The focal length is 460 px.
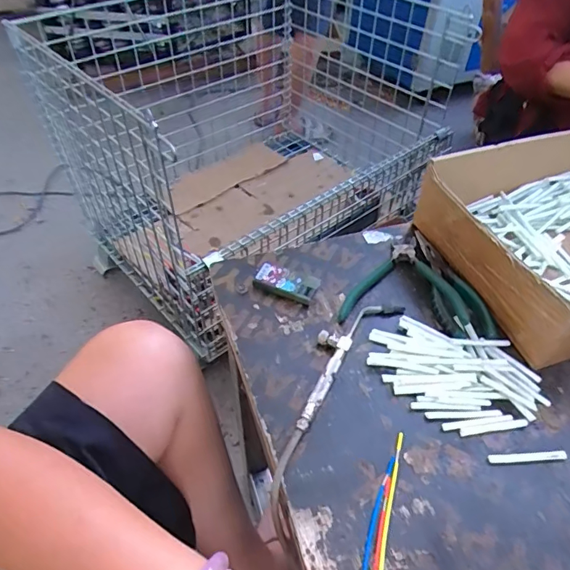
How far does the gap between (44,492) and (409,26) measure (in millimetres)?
1160

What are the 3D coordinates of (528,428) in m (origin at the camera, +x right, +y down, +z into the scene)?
(0.211, 0.124, 0.397)

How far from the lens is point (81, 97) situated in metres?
0.902

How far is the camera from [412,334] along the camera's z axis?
17.88 inches

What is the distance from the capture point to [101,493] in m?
0.314

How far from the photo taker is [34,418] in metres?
0.394

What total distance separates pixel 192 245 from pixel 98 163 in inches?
12.32

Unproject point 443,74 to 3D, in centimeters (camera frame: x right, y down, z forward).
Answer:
(37.9, -50.1, 109.4)

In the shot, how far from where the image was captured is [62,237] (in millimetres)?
1360

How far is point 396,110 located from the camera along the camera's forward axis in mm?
1261

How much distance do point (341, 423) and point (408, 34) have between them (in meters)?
1.042

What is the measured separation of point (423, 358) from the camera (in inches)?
17.02

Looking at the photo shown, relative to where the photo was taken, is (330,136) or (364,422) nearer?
(364,422)

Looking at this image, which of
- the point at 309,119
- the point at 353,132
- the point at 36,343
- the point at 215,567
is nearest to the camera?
the point at 215,567

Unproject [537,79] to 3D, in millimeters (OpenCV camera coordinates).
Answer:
(469, -381, 850)

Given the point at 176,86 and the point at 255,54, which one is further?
the point at 255,54

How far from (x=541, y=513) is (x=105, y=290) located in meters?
1.142

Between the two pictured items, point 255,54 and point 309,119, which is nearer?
point 255,54

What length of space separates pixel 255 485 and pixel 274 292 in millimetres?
440

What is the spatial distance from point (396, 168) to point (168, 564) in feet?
3.103

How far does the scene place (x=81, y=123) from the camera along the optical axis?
3.200 ft

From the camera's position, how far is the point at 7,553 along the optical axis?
0.290 metres

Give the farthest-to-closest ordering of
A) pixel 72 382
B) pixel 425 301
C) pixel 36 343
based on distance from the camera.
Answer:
1. pixel 36 343
2. pixel 425 301
3. pixel 72 382
